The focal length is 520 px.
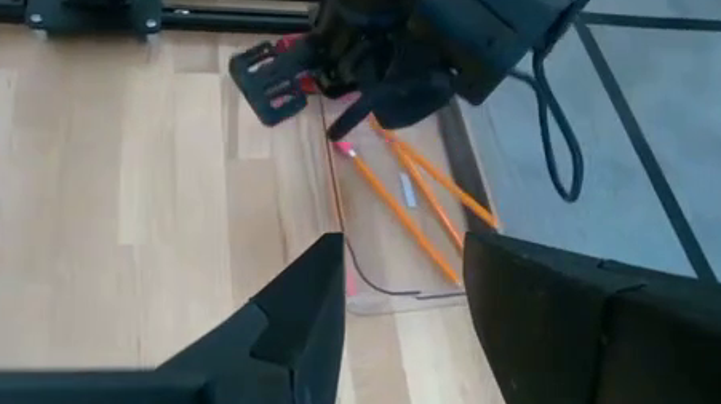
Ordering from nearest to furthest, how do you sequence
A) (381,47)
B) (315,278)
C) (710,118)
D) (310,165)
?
(315,278)
(381,47)
(310,165)
(710,118)

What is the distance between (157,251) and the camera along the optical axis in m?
0.450

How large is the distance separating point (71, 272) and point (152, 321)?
0.079m

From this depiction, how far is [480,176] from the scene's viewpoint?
1.834 ft

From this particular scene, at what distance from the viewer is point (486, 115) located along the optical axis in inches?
23.81

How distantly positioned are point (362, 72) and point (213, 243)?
213mm

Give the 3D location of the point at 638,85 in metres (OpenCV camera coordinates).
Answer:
(1.065, -0.447, 1.950)

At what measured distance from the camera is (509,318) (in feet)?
0.281

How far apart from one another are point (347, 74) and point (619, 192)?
156.1 centimetres

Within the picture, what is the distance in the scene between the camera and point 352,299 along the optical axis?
47.5 cm

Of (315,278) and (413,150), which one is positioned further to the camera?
(413,150)

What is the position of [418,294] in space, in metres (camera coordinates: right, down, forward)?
(0.054, 0.087, 0.494)

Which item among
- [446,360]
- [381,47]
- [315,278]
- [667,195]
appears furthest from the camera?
[667,195]

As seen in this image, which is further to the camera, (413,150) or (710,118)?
(710,118)

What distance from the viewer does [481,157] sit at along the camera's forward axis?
0.575 metres

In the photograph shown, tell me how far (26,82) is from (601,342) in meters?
0.568

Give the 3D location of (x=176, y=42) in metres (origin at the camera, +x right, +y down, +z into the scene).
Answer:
(-0.201, -0.175, 0.553)

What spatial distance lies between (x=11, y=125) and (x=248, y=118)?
0.707 feet

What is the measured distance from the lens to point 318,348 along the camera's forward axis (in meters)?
0.074

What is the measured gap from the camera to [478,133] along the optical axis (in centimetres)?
59.1

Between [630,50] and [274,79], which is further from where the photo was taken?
[630,50]

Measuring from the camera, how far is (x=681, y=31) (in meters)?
2.187

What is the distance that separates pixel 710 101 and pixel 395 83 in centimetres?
218.8
